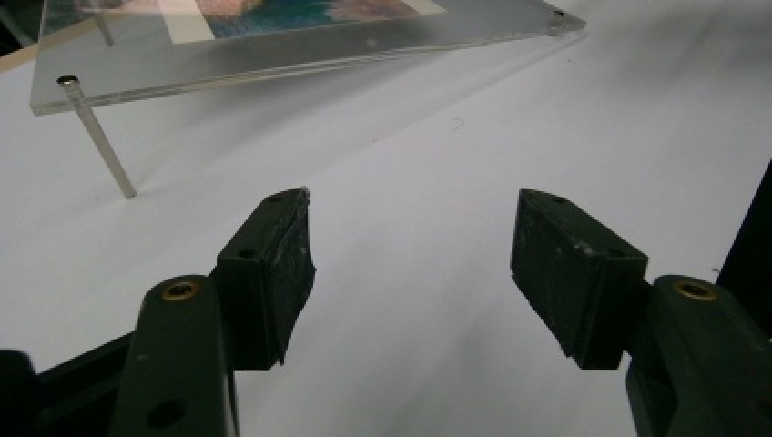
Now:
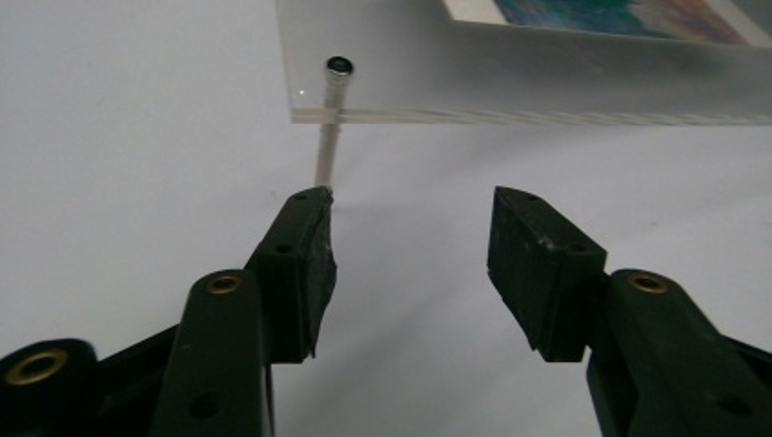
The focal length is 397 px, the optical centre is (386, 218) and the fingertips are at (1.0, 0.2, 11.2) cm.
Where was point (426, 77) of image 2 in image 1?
[159, 77]
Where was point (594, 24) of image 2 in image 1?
[289, 26]
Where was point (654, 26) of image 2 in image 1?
[341, 17]
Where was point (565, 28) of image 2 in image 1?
[262, 32]
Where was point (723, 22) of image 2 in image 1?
[404, 5]
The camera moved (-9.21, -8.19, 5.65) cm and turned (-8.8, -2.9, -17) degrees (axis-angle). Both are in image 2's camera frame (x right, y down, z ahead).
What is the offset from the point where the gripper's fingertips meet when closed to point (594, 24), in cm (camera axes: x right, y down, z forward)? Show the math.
Match in image 1: (289, 26)
Lens distortion: small
Without the rotation = (289, 26) rotated by (8.8, 2.9, 17) degrees = (376, -73)
Shift in x = 376 - 594 = -218 px
Pixels from centre = 376 - 386 = -10 px
Depth = (focal length * move right - pixels from centre * move ahead) / shift = (397 * (-9.21) - (-10) * 5.65) / (-218) = (-3656.37 - (-56.5)) / (-218) = -3599.87 / (-218) = 16.5 cm
Right of the camera: about 8.8 cm
Down from the camera: about -8.2 cm
Offset = (right, down, depth) - fingertips = (8.8, -8.2, 16.5) - (1.0, 0.2, 11.2) = (7.8, -8.4, 5.3) cm
Between the fingers? no
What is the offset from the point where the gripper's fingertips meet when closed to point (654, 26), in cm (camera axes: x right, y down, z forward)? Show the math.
Match in image 1: (341, 17)
Lens distortion: small
Without the rotation = (341, 17) rotated by (8.8, 2.9, 17) degrees = (434, -68)
Shift in x = 434 - 654 = -220 px
Pixels from centre = 434 - 386 = 48 px
Depth = (focal length * move right - pixels from centre * move ahead) / shift = (397 * (-9.21) - 48 * 5.65) / (-220) = (-3656.37 - 271.2) / (-220) = -3927.57 / (-220) = 17.9 cm
Right of the camera: about 12.3 cm
Down from the camera: about -8.8 cm
Offset = (right, down, depth) - fingertips = (12.3, -8.8, 17.9) - (1.0, 0.2, 11.2) = (11.3, -9.0, 6.7) cm
Between the fingers? no
